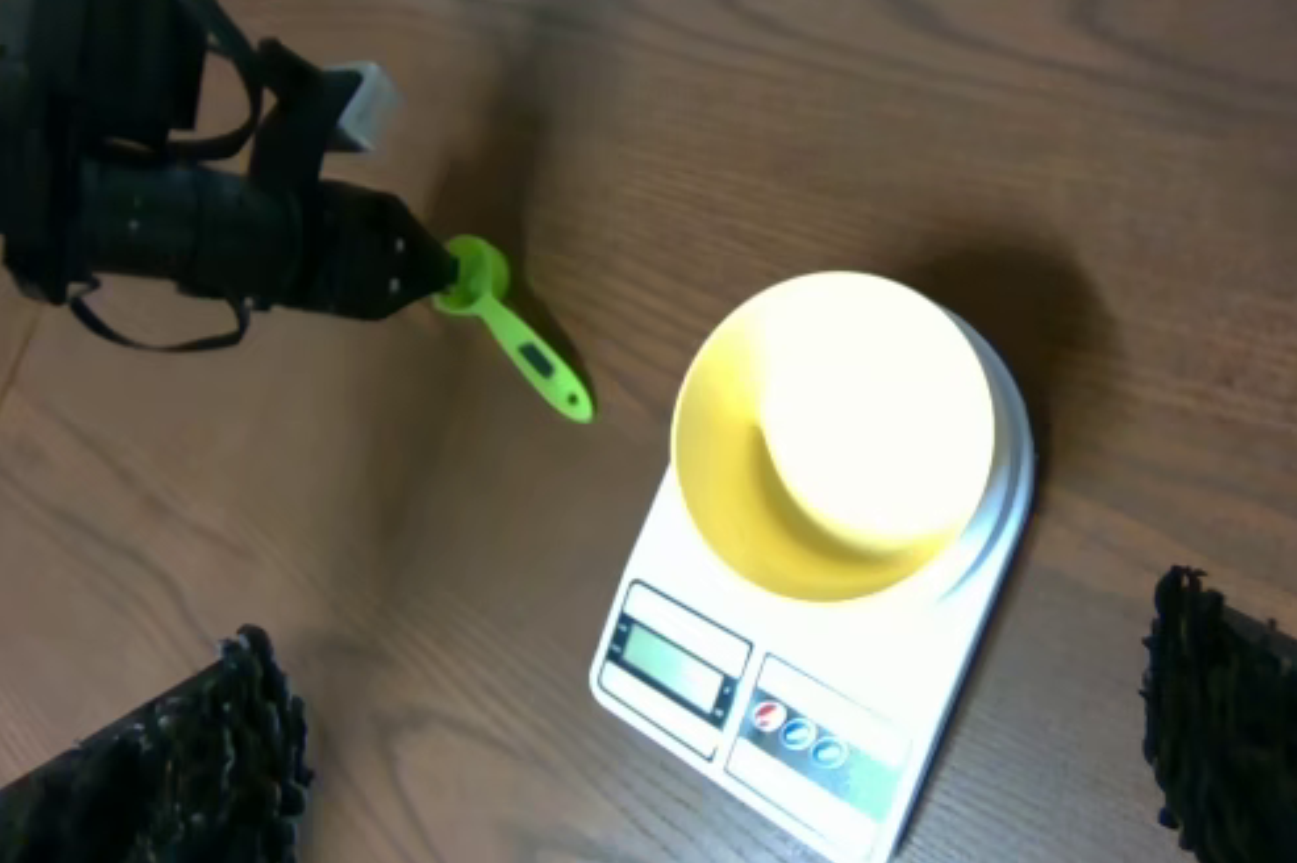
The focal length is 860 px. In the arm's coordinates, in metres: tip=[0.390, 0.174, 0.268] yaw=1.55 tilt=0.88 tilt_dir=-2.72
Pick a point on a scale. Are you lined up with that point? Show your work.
Scale: at (793, 693)
Spot straight below the gripper: (1030, 692)
Gap right in the image ≈ -0.089 m
Gap up in the image ≈ -0.001 m
Image right, in the arm's axes = (cos(yaw), sin(yaw)) = (cos(1.55), sin(1.55)) = (0.021, 1.000)
Image up, in the arm's axes = (-sin(yaw), cos(yaw)) = (-1.000, 0.021)
Move = gap right · image right + gap up · image up = -0.089 · (0.021, 1.000) + (-0.001) · (-1.000, 0.021) = (-0.001, -0.089) m
New position = tip + move = (0.390, 0.174) + (-0.001, -0.089) = (0.389, 0.085) m
Length of the move = √((-0.001)² + (-0.089)²) = 0.089 m
Lined up (within 0.02 m)? 0.089 ≥ 0.02, so no
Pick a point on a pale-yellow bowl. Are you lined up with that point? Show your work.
Pale-yellow bowl: at (835, 417)
Spot straight below the gripper: (1030, 692)
Gap right in the image ≈ -0.055 m
Gap up in the image ≈ 0.103 m
Image right, in the arm's axes = (cos(yaw), sin(yaw)) = (cos(1.55), sin(1.55)) = (0.021, 1.000)
Image up, in the arm's axes = (-sin(yaw), cos(yaw)) = (-1.000, 0.021)
Move = gap right · image right + gap up · image up = -0.055 · (0.021, 1.000) + 0.103 · (-1.000, 0.021) = (-0.104, -0.053) m
New position = tip + move = (0.390, 0.174) + (-0.104, -0.053) = (0.286, 0.121) m
Length of the move = √((-0.104)² + (-0.053)²) = 0.117 m
Lined up (within 0.02 m)? 0.117 ≥ 0.02, so no
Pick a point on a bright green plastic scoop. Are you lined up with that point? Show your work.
Bright green plastic scoop: at (477, 290)
Spot straight below the gripper: (1030, 692)
Gap right in the image ≈ -0.265 m
Gap up in the image ≈ 0.213 m
Image right, in the arm's axes = (cos(yaw), sin(yaw)) = (cos(1.55), sin(1.55)) = (0.021, 1.000)
Image up, in the arm's axes = (-sin(yaw), cos(yaw)) = (-1.000, 0.021)
Move = gap right · image right + gap up · image up = -0.265 · (0.021, 1.000) + 0.213 · (-1.000, 0.021) = (-0.219, -0.261) m
New position = tip + move = (0.390, 0.174) + (-0.219, -0.261) = (0.171, -0.087) m
Length of the move = √((-0.219)² + (-0.261)²) = 0.341 m
Lined up (within 0.02 m)? 0.341 ≥ 0.02, so no
